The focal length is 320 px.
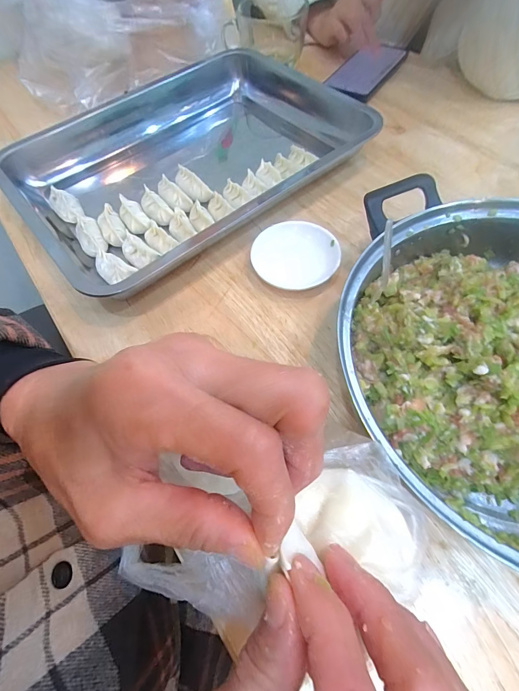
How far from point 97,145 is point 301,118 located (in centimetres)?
27.4

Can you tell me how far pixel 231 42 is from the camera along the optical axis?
0.481 metres

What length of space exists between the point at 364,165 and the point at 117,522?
1.459 feet

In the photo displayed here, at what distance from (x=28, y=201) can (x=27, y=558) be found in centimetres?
34.9

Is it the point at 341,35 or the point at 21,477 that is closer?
the point at 21,477

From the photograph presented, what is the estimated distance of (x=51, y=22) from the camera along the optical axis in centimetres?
41.8

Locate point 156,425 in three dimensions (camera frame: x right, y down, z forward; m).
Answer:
(-0.031, 0.025, 0.098)

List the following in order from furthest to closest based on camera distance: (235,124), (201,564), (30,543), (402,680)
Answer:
(235,124), (30,543), (201,564), (402,680)

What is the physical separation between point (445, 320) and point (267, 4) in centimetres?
59.4

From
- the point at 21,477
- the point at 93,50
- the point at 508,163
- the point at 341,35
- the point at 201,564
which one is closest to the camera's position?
the point at 201,564

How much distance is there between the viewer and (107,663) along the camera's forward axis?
0.196 m

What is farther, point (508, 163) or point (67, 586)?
point (508, 163)

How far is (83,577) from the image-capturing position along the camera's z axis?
0.709 feet

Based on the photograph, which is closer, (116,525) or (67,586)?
(116,525)

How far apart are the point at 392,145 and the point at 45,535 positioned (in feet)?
1.766

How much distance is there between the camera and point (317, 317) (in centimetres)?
30.3

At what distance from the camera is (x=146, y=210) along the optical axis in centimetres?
36.6

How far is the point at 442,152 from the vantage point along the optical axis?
0.409 m

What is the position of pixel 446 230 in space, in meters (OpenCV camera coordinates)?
(0.162, -0.100, 0.278)

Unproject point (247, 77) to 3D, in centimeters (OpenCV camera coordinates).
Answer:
(-1.8, -40.8, 48.8)

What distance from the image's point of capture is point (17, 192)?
1.151ft

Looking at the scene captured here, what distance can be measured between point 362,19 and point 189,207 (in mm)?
406

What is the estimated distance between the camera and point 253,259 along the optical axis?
0.320m
